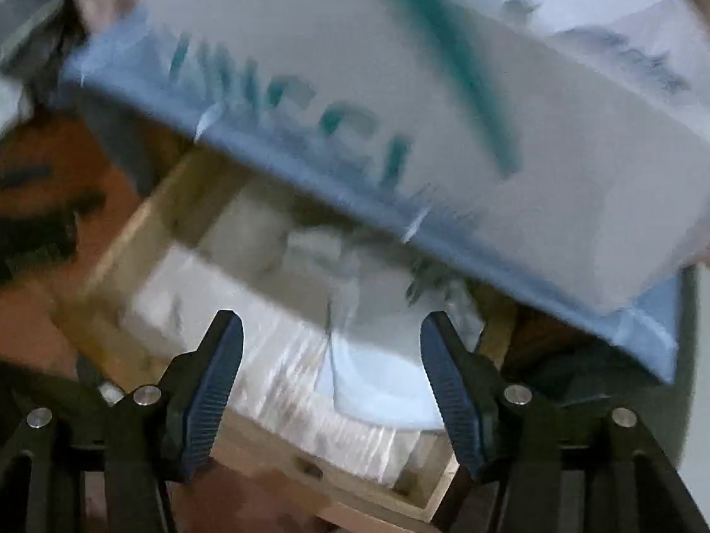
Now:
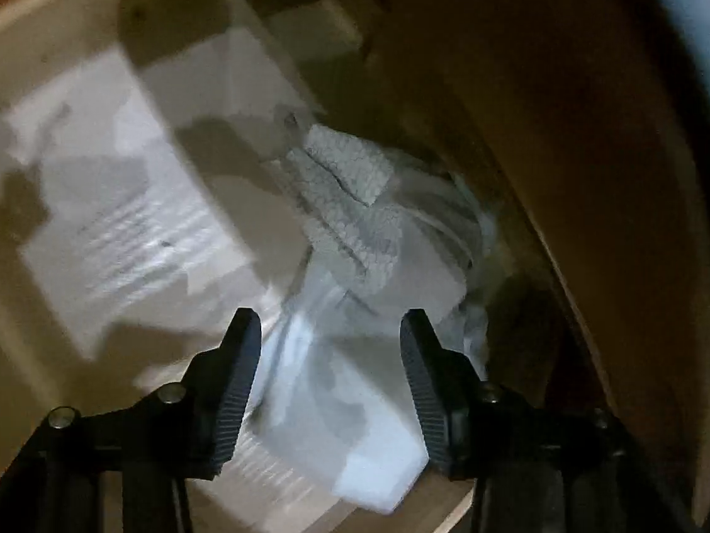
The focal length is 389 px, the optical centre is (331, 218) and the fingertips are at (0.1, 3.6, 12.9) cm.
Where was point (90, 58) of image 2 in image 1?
[164, 254]
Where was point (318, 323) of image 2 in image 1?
[349, 333]
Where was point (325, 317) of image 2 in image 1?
[350, 329]
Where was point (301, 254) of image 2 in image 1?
[326, 302]
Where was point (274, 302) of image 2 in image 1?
[321, 335]
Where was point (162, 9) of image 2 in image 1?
[187, 212]
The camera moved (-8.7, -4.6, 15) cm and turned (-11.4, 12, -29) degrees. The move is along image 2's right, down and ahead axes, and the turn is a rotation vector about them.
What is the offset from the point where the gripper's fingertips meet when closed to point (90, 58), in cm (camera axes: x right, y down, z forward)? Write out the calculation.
Match in image 1: (164, 254)
Lens distortion: too large to triangulate
Estimated depth ≈ 18.8 cm
Right of the camera ≈ -14.6 cm
Down from the camera ≈ -9.7 cm
From the fingertips = (right, down, depth) − fingertips = (-14.6, -9.7, 18.8) − (0.1, 3.6, 12.9) = (-14.7, -13.3, 5.9) cm
Between the fingers? no
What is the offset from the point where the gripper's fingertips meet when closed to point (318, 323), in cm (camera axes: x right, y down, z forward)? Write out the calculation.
Match in image 1: (349, 333)
Lens distortion: small
With the camera's turn undone = (349, 333) rotated by (11.4, -12, 29) degrees = (232, 231)
Disparity in y = 231 − 323 = -92 px
Pixels from centre = 231 − 218 = 13 px
Depth = (focal length × move down − pixels from centre × move ahead) ÷ disparity = (389 × (-4.6) − 13 × 15) ÷ (-92) = (-1789.4 − 195) ÷ (-92) = -1984.4 ÷ (-92) = 21.6 cm
Right of the camera = (x − centre x) × depth ÷ focal length = (318 − 331) × 21.6 ÷ 389 = -0.7 cm
Down from the camera = (y − centre y) × depth ÷ focal length = (323 − 218) × 21.6 ÷ 389 = 5.8 cm
From the fingertips = (right, down, depth) − fingertips = (-0.7, 5.8, 21.6) − (0.1, 3.6, 12.9) = (-0.8, 2.2, 8.7) cm
Between the fingers? no
